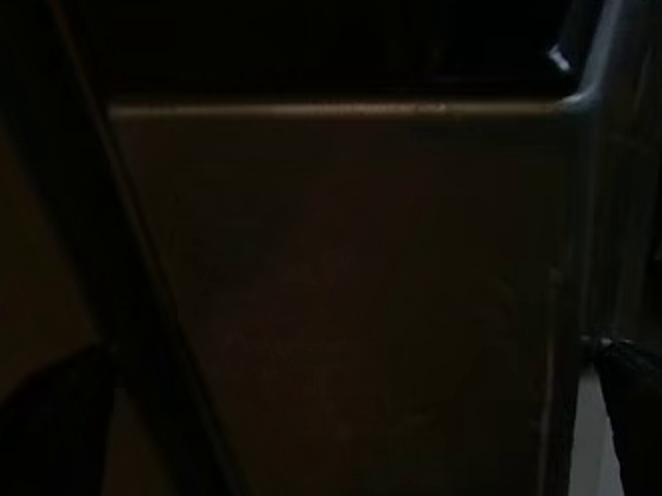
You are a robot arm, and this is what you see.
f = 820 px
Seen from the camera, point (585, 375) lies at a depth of 0.10 m.
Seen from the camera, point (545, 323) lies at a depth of 0.09 m.
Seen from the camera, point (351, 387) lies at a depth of 0.10 m.
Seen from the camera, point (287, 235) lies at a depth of 0.09 m.
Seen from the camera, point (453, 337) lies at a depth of 0.09 m.
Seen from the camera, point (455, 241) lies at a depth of 0.08 m.
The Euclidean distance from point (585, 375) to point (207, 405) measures 0.05 m.
